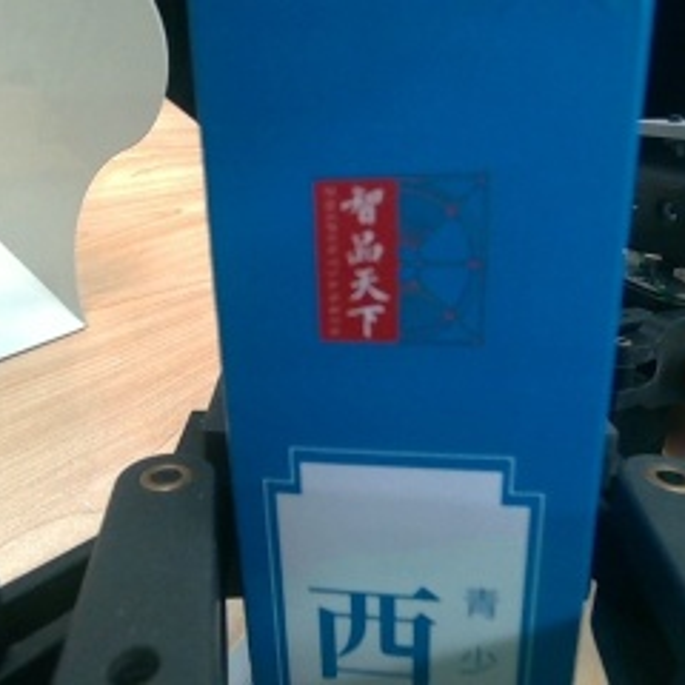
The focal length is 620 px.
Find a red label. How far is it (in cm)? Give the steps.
Pixel: (352, 204)
Endpoints: (356, 181), (356, 341)
Apparent span = 341 - 181 = 160 px
True span ~ 1.5 cm
Distance from the camera = focal length * true span / apparent span = 620 * 1.5 / 160 = 5.8 cm
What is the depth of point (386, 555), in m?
0.067
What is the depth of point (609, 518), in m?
0.073
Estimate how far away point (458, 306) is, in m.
0.057
